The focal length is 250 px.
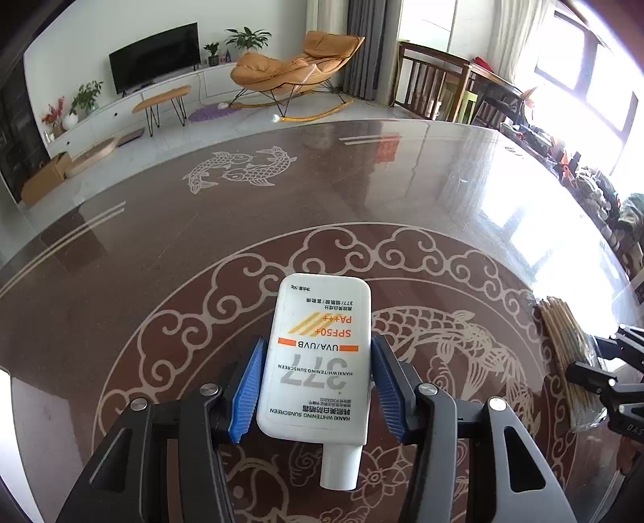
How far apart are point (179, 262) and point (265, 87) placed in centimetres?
155.2

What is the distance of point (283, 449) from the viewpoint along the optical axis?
10.9 cm

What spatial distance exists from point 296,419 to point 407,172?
0.27m

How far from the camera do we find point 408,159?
10.82 inches

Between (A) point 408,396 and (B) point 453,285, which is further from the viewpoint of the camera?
(B) point 453,285

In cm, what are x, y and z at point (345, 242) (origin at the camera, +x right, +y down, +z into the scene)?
(2.3, -2.8, 18.9)

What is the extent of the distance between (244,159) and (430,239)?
216mm

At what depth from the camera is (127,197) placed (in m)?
0.22

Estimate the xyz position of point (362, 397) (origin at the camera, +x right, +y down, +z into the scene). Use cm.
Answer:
(2.1, 5.4, 10.2)

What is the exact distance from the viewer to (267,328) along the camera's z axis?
148mm

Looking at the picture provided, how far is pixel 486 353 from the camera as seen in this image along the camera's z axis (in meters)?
0.14

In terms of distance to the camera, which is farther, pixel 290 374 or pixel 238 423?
pixel 290 374

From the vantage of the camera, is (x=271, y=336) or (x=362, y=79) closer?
(x=271, y=336)

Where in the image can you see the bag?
[564, 362]

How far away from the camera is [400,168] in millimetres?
259

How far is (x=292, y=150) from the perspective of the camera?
0.27 metres

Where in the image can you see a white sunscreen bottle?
[317,362]

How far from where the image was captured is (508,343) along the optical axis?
0.474ft

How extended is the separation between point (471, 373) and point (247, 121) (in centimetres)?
190.8
